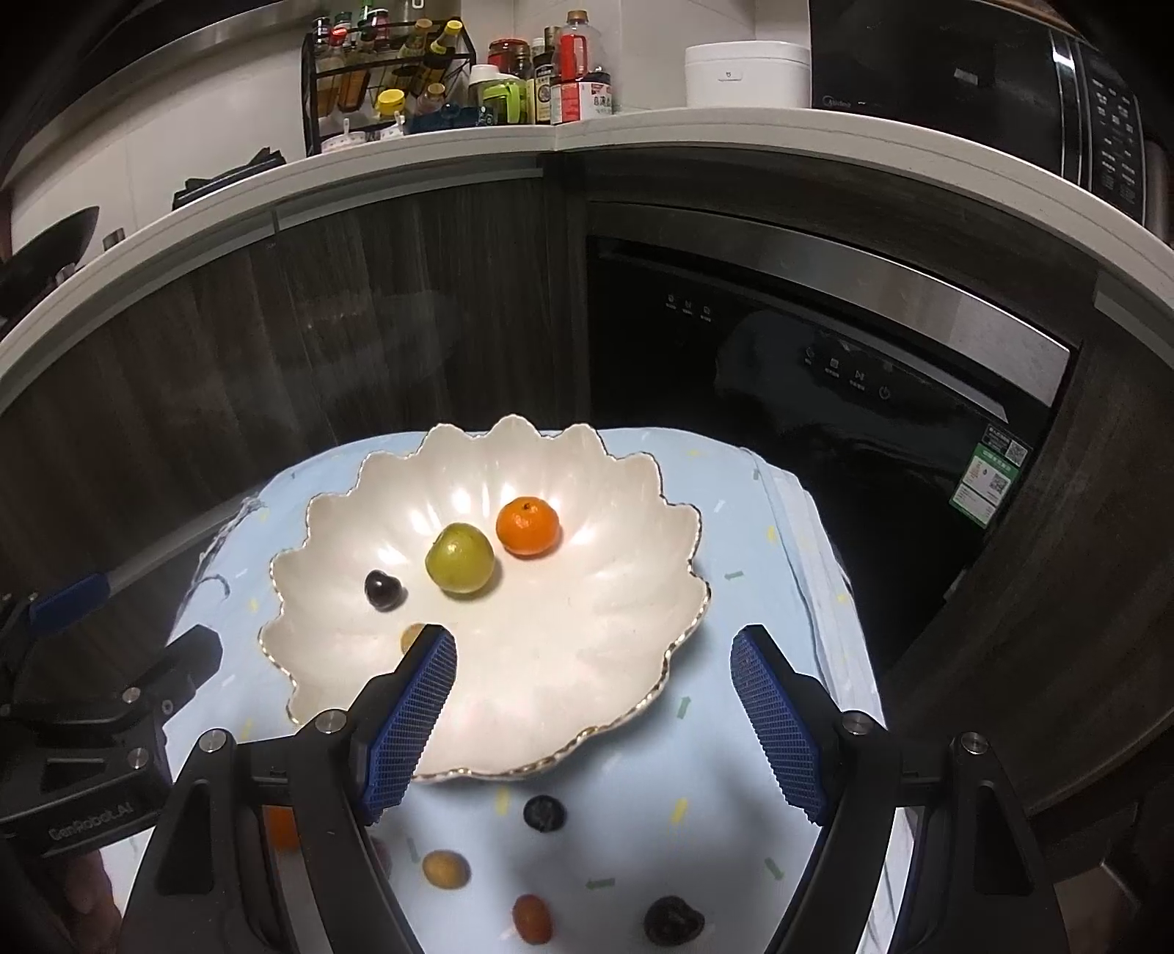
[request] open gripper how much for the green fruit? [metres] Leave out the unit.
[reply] 0.044
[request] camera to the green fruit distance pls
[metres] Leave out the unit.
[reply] 0.287
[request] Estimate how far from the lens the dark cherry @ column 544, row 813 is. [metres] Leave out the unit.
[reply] 0.195
